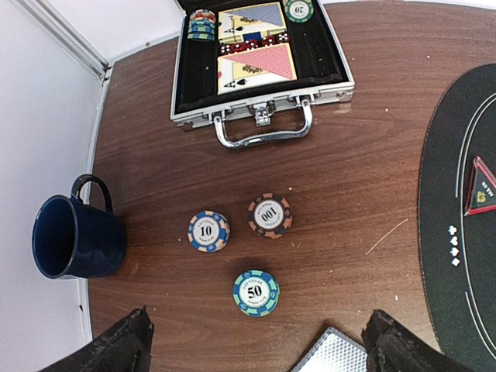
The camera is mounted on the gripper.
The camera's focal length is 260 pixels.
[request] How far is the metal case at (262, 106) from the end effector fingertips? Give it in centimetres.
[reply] approximately 22.0 cm
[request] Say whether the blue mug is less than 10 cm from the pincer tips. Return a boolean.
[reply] false
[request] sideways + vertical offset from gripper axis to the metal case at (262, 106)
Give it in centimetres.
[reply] 0.5 cm right, then 6.2 cm up
